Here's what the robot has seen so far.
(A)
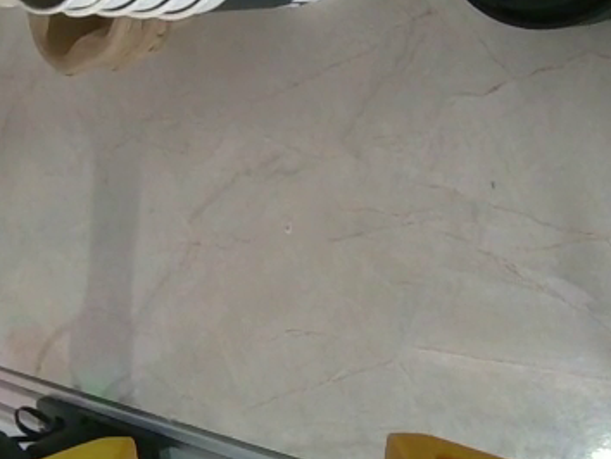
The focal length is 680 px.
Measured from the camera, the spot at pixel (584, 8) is 252 mm away.
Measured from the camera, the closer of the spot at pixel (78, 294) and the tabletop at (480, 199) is the tabletop at (480, 199).
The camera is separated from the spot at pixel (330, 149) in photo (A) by 413 mm.
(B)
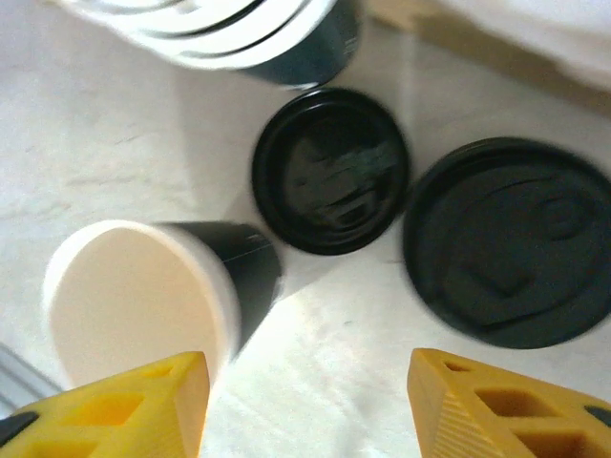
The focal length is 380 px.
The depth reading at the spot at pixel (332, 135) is 217 mm.
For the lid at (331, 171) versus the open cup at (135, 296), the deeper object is the lid.
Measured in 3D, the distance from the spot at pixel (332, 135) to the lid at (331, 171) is 21 mm.
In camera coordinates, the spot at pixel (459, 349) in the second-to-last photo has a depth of 385 mm.
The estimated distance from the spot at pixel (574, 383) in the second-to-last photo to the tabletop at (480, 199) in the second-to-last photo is 103 mm.
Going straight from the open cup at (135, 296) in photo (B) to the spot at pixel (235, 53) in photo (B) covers 99 mm.
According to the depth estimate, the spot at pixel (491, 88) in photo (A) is 348 mm from the camera.
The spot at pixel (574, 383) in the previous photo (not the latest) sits 350 mm from the camera.
